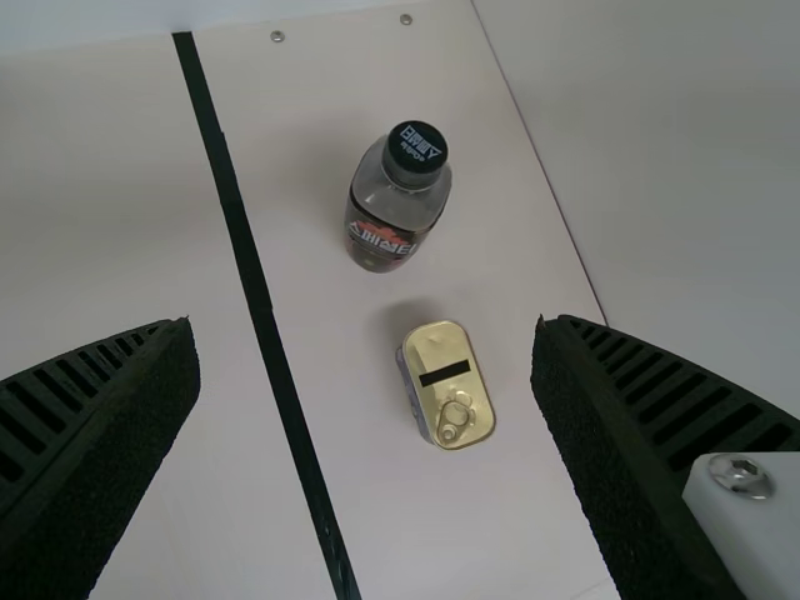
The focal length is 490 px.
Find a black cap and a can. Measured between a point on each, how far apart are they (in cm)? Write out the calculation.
Black cap: pixel (415, 153), depth ≈ 30.0 cm
Can: pixel (451, 405), depth ≈ 38.8 cm
Offset across the image ≈ 17.6 cm
Depth offset = 38.8 - 30.0 = 8.8 cm
Straight-line distance = √(offset across the image² + depth offset²) = √(17.6² + 8.8²) = 19.7 cm
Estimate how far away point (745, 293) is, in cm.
34.9
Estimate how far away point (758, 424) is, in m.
0.073
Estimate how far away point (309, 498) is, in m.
0.393
